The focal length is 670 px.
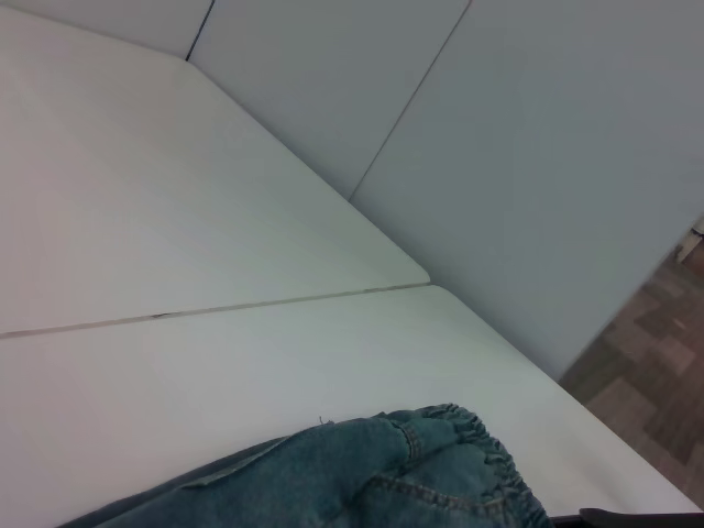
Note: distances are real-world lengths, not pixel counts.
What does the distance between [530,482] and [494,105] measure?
477mm

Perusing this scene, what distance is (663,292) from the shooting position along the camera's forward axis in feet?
16.94

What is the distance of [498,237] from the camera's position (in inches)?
33.79

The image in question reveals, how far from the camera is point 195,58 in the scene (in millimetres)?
1119

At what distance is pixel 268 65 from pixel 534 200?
18.36 inches

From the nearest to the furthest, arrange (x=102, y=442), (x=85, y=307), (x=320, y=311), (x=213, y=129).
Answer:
(x=102, y=442)
(x=85, y=307)
(x=320, y=311)
(x=213, y=129)

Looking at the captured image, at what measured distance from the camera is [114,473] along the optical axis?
359 millimetres

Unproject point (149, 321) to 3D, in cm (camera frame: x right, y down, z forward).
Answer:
(-14.0, 3.9, 48.1)

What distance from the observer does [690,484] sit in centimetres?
251.1

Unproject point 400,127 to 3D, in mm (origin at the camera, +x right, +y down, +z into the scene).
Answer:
(78, -194, 924)

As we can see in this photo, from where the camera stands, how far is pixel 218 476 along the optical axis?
0.35m

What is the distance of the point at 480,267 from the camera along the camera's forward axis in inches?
34.40

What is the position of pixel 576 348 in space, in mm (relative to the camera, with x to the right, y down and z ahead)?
(282, 97, 817)

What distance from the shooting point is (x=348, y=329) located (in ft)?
2.09

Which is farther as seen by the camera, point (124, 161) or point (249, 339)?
point (124, 161)

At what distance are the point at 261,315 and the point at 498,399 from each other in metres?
0.27

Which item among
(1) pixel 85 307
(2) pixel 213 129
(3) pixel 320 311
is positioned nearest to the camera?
(1) pixel 85 307

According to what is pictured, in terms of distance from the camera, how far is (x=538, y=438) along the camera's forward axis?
0.66 m

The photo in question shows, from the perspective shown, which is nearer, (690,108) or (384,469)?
(384,469)

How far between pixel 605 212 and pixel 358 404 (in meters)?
0.42

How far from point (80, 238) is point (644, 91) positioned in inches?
24.31

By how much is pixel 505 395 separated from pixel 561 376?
0.520ft

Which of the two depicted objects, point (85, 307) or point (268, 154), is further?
point (268, 154)
